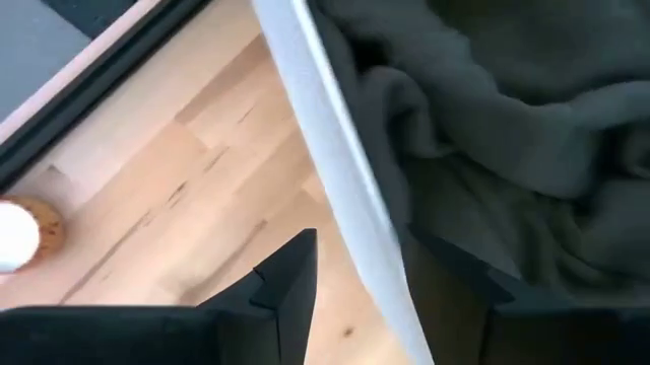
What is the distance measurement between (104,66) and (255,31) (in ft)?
0.458

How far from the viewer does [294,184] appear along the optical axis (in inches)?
12.89

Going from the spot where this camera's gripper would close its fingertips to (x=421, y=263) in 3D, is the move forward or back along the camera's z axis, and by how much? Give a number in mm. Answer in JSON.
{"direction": "back", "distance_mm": 21}

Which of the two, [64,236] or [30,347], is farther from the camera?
[64,236]

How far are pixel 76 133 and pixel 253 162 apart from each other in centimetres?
15.7

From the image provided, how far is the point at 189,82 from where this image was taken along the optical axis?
0.309 m

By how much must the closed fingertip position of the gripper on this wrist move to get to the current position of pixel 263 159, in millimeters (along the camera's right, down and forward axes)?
(-73, -45, 212)

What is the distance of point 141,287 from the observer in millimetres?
300

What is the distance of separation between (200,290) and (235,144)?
0.143 meters

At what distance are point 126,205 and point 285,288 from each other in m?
0.288

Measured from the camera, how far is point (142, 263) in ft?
0.985

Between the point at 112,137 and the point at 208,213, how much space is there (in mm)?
110

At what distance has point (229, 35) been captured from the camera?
12.42 inches

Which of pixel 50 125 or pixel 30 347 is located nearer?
pixel 30 347

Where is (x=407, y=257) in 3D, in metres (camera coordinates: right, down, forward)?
(0.024, 0.022, 0.099)

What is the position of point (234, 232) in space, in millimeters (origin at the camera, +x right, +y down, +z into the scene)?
(-90, 45, 316)

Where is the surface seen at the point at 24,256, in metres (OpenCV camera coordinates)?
(-0.237, 0.055, 0.254)

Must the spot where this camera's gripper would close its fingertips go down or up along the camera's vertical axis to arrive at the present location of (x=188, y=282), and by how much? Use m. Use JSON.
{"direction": "down", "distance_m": 0.072}

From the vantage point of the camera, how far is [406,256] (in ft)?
0.329

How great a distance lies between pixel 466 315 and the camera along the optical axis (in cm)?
6.7

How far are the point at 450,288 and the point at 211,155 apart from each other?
0.281 meters

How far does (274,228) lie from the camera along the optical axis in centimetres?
32.4

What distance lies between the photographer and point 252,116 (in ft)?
1.050

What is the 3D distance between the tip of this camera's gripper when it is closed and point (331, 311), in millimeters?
250
